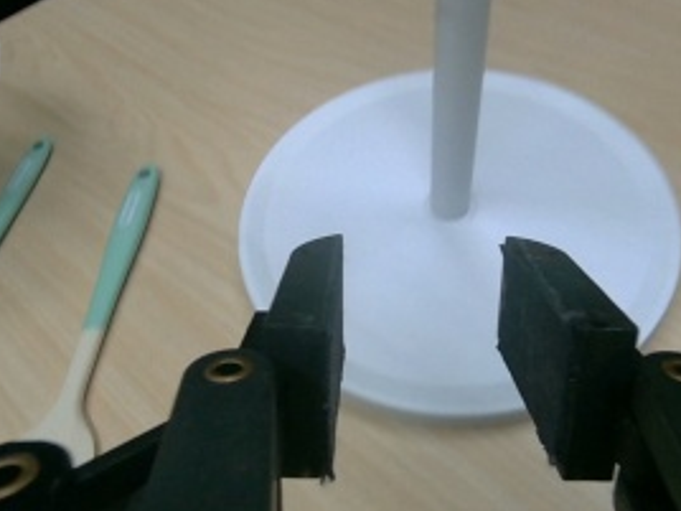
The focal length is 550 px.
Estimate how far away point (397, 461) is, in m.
0.21
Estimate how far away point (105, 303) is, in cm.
26.1
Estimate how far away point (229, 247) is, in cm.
28.1
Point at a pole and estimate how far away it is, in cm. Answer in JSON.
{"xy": [461, 67], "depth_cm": 19.7}
